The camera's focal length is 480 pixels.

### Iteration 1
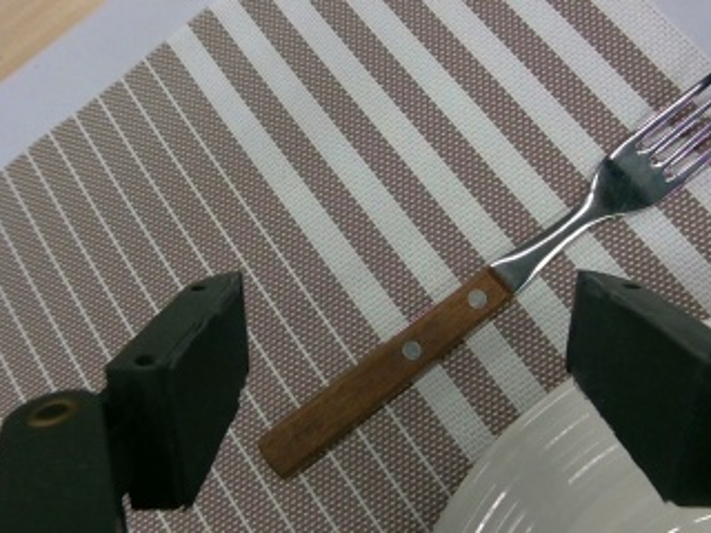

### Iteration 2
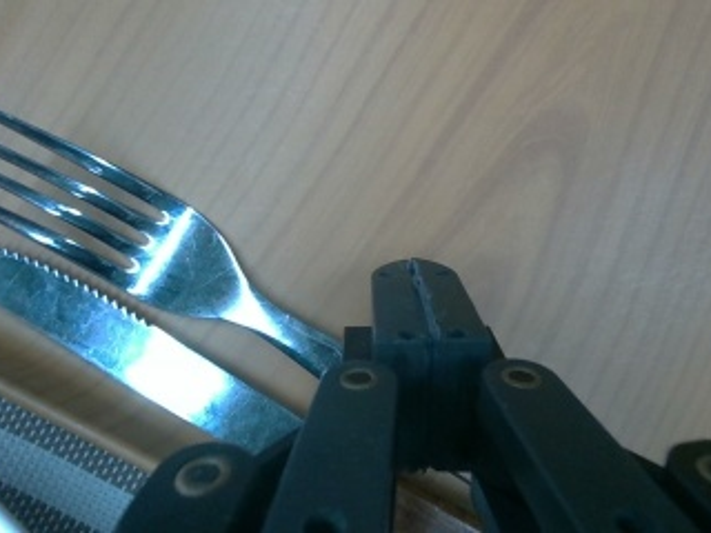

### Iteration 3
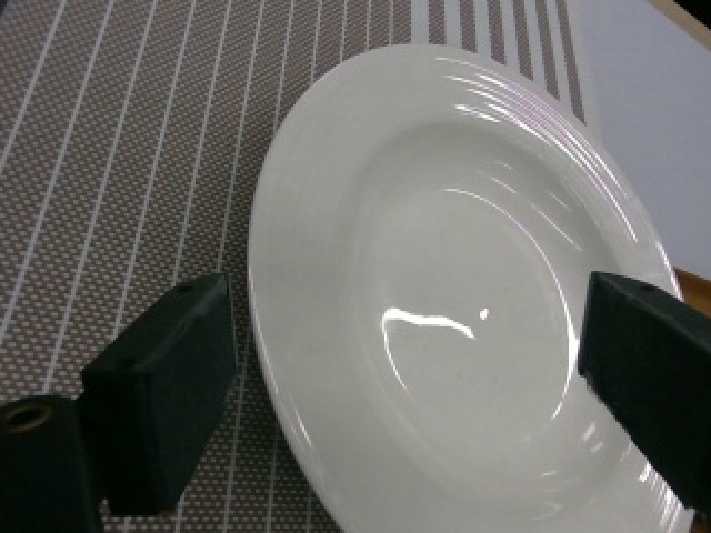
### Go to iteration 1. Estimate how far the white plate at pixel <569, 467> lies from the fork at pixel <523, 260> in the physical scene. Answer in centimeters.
6.9


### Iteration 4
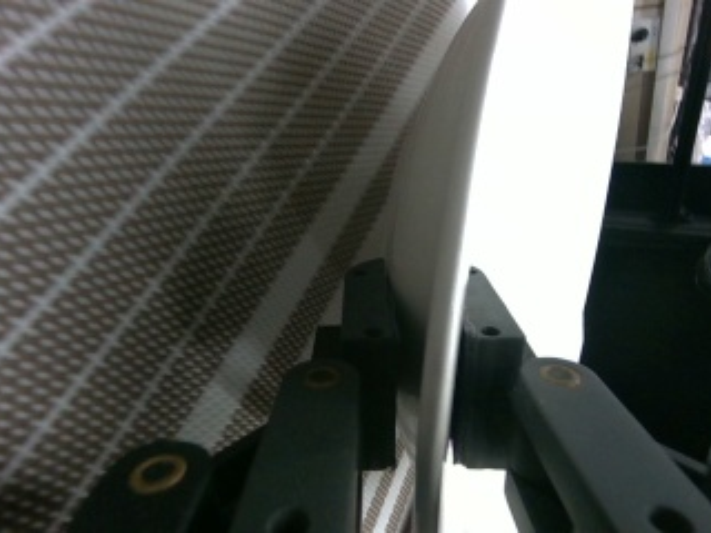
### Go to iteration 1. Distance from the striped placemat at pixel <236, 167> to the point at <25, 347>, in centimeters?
11.0

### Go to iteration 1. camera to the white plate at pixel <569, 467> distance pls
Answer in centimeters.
12.5

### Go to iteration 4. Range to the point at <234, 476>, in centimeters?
6.4

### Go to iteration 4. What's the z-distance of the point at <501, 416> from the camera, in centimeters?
7.4

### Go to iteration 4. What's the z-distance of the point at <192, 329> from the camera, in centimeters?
9.5

